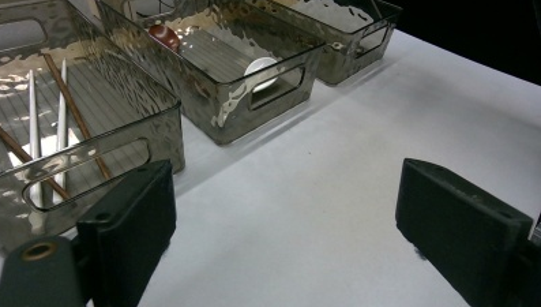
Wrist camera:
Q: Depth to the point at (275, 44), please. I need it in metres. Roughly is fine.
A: 0.39 metres.
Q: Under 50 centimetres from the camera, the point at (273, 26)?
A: Yes.
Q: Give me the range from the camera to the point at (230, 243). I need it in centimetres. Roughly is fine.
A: 23 centimetres.
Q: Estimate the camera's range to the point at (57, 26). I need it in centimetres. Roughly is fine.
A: 35 centimetres.
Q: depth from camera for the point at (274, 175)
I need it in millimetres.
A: 290 millimetres.
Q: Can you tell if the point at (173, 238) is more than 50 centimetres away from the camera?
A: No.
